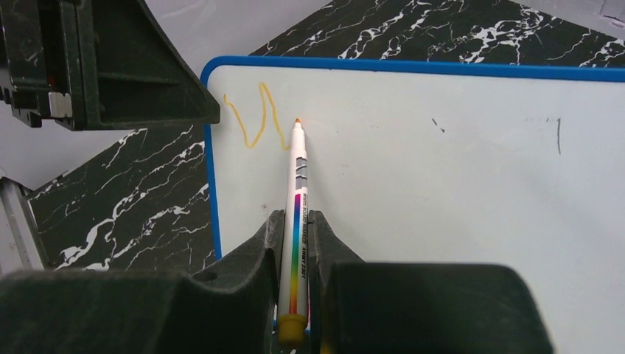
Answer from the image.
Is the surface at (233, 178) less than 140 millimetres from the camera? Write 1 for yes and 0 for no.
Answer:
0
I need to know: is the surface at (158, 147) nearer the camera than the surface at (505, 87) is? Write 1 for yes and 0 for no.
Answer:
0
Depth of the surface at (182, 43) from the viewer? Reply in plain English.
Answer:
The depth is 463 millimetres.
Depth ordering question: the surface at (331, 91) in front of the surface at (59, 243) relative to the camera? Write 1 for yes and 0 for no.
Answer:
1
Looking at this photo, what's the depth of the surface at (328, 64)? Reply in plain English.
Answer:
Around 184 millimetres.
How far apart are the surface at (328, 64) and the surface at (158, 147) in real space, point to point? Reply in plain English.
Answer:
Somewhere around 321 millimetres.
